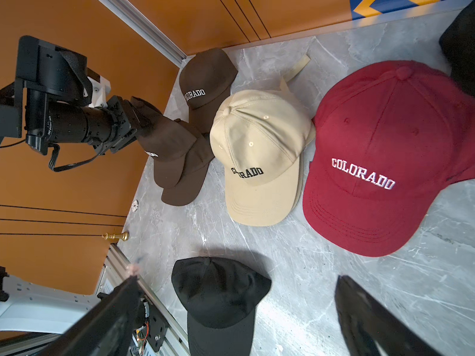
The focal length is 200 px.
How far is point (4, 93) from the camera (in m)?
0.243
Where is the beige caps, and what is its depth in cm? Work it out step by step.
Location: (260, 148)
Edges: (250, 89), (283, 218)
Apparent size = sqrt((283 - 250)^2 + (218 - 89)^2) = 133 px
Actual size: about 23.0 cm
Distance = focal length * actual size / apparent size = 200 * 23.0 / 133 = 34.6 cm
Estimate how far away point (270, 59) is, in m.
0.514
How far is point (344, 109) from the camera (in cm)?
26.7
